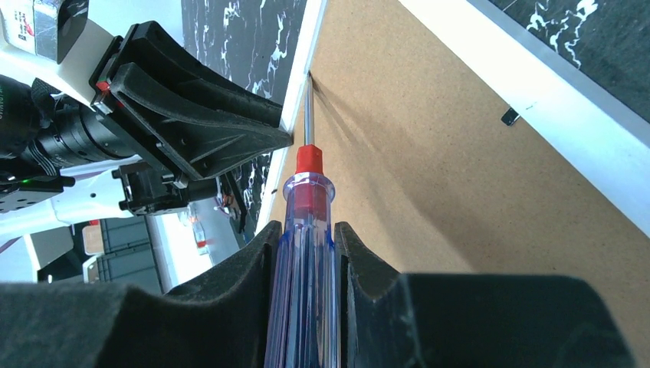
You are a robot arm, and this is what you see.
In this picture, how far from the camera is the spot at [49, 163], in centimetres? 25.0
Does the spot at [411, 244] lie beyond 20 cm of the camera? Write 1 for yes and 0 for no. 0
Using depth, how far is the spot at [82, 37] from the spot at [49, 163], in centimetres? 11.2
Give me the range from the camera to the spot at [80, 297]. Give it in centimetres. 3.3
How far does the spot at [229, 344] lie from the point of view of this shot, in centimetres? 6.0
